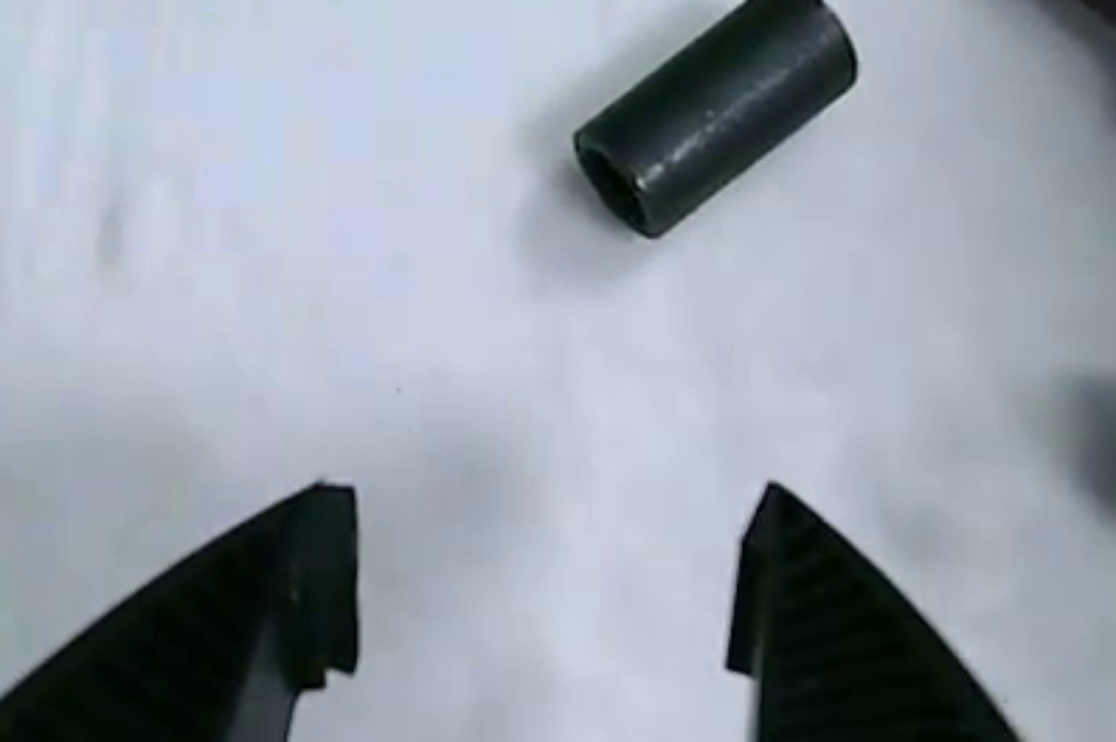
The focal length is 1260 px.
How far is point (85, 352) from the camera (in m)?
0.18
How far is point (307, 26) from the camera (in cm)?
19.1
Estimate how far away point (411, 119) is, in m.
0.18
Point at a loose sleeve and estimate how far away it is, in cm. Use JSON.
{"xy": [709, 108], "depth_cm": 16.3}
